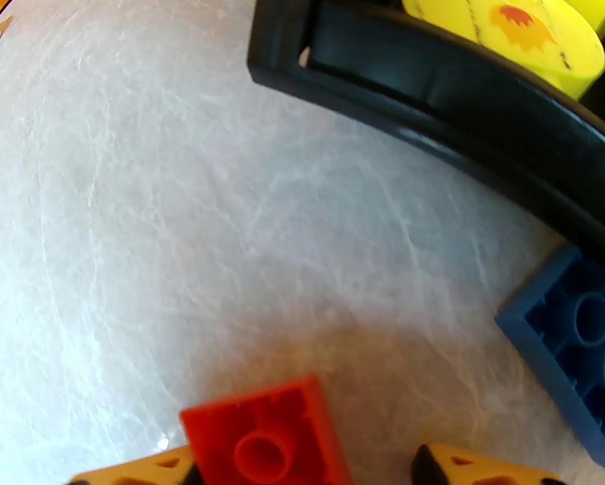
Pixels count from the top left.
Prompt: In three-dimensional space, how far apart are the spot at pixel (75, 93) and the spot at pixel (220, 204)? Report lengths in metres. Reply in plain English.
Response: About 0.104 m, straight-line.

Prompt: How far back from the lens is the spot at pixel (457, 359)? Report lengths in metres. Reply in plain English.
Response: Around 0.092 m.

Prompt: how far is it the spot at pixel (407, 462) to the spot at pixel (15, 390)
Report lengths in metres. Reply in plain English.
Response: It's about 0.156 m.

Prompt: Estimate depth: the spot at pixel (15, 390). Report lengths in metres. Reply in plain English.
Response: It's 0.113 m away.

